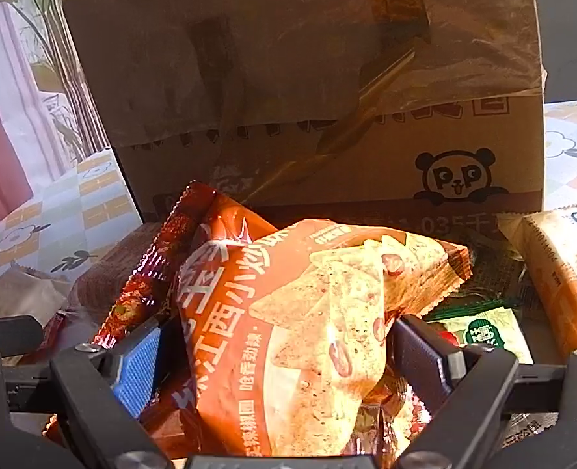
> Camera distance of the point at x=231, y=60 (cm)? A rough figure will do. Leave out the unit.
27
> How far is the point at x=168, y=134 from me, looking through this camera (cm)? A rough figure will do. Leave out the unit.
31
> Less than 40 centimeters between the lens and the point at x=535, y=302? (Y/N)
Y
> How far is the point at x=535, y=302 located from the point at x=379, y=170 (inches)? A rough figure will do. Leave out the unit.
5
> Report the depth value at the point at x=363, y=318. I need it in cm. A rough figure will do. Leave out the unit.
12
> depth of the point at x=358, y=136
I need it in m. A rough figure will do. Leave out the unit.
0.26
